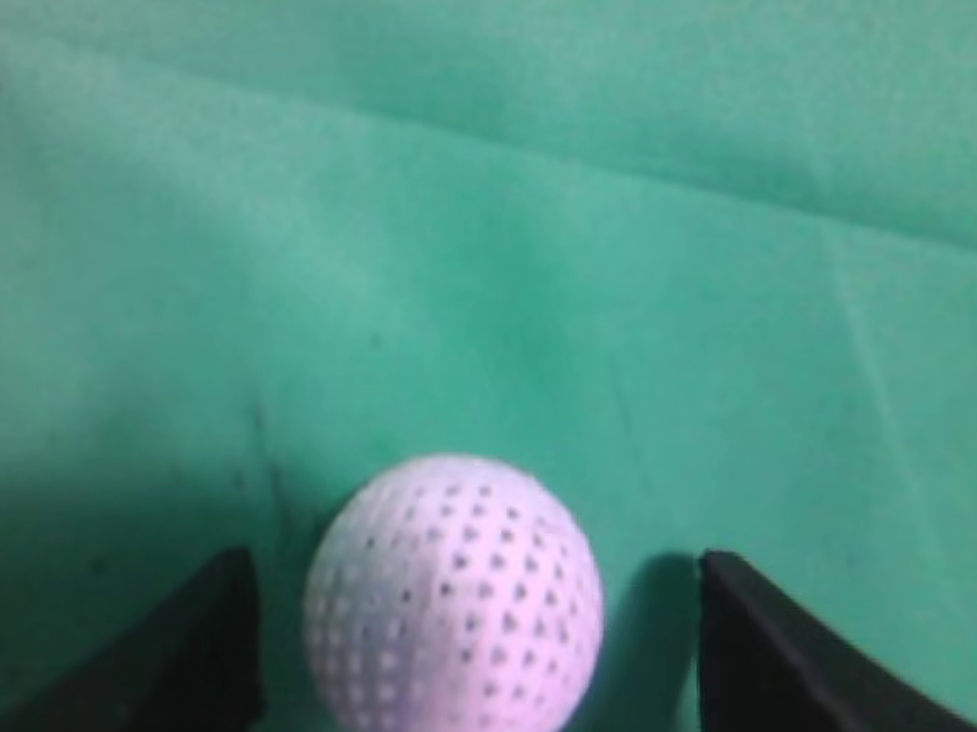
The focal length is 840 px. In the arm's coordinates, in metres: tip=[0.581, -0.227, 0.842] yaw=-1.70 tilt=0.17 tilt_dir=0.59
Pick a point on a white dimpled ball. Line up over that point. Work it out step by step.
White dimpled ball: at (457, 589)
Where the gripper would land: (469, 541)
Offset right in the image ≈ 0.000 m
Offset up in the image ≈ 0.004 m
Image right, in the arm's axes = (cos(yaw), sin(yaw)) = (cos(-1.70), sin(-1.70)) = (-0.129, -0.992)
Image up, in the arm's axes = (-sin(yaw), cos(yaw)) = (0.992, -0.129)
Move = offset right · image right + offset up · image up = 0.000 · (-0.129, -0.992) + 0.004 · (0.992, -0.129) = (0.004, -0.001) m
Goal = tip + move = (0.581, -0.227) + (0.004, -0.001) = (0.585, -0.228) m
Length of the move = √(0.004² + (-0.001)²) = 0.004 m
Lined up before moving (within 0.02 m)? 0.004 < 0.02, so yes
